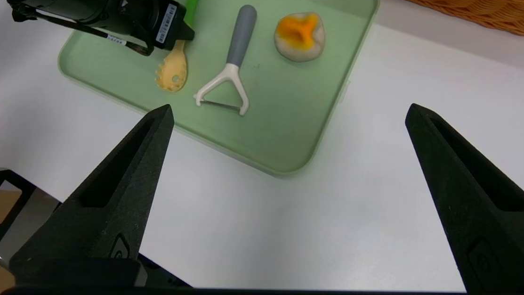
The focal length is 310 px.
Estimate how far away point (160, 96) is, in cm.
39.4
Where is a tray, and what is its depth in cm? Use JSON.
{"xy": [271, 138], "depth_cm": 35.5}
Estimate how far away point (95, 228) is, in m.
0.066
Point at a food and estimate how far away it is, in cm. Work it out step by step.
Pixel: (300, 28)
Edge pixels: (275, 39), (325, 35)
Size in pixels = sqrt((325 - 275)^2 + (39 - 35)^2) = 50 px
Real size: about 5.8 cm
Depth = focal length * real size / size in pixels = 310 * 5.8 / 50 = 36.0 cm
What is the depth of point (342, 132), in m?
0.346
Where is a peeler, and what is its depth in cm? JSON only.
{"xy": [248, 15], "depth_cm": 38.5}
